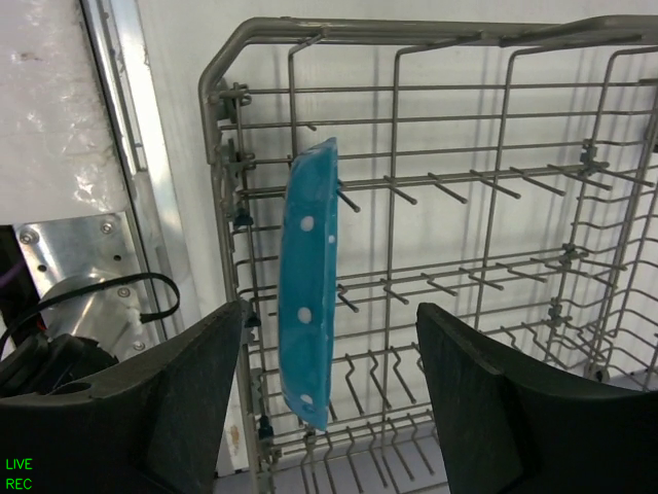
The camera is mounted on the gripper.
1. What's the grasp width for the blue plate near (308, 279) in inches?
About 1.1 inches, judging by the image.
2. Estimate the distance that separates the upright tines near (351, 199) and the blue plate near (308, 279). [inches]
That's roughly 8.1 inches.
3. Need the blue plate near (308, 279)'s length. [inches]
Around 6.4 inches, longest side.
